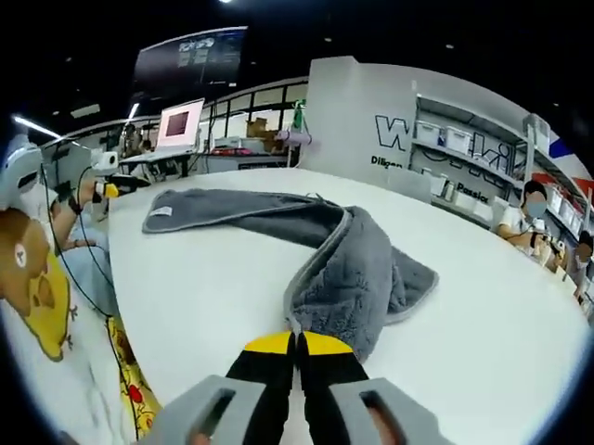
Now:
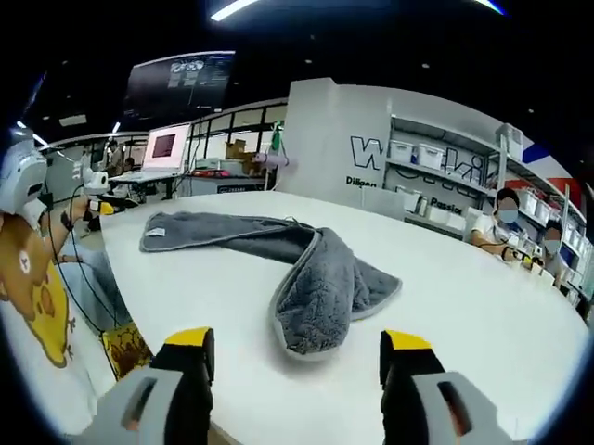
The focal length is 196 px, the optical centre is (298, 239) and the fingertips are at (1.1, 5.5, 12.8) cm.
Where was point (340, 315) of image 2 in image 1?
[375, 316]
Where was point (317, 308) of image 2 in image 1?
[349, 306]
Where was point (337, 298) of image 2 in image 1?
[373, 294]
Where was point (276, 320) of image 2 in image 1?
[291, 314]
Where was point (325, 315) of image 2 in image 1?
[358, 315]
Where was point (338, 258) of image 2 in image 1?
[374, 244]
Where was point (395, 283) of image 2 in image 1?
[431, 276]
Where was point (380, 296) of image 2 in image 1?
[416, 293]
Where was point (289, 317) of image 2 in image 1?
[310, 313]
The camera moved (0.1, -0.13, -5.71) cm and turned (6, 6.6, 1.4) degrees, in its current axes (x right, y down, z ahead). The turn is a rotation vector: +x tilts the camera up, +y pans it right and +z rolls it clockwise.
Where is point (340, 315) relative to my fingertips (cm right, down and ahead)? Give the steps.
Match in image 1: (375, 316)
Lens distortion: too large to triangulate
Depth by eye ~ 18.7 cm
Right of the camera ~ 4.3 cm
Down from the camera ~ 7.9 cm
From the fingertips = (right, down, depth) - fingertips = (4.3, 7.9, 18.7) - (1.1, 5.5, 12.8) = (3.2, 2.4, 5.9) cm
Between the fingers? no
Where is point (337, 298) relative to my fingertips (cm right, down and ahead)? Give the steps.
Match in image 1: (373, 294)
Lens distortion: too large to triangulate
Depth by eye ~ 20.4 cm
Right of the camera ~ 4.2 cm
Down from the camera ~ 6.4 cm
From the fingertips = (right, down, depth) - fingertips = (4.2, 6.4, 20.4) - (1.1, 5.5, 12.8) = (3.1, 0.9, 7.6) cm
Between the fingers? no
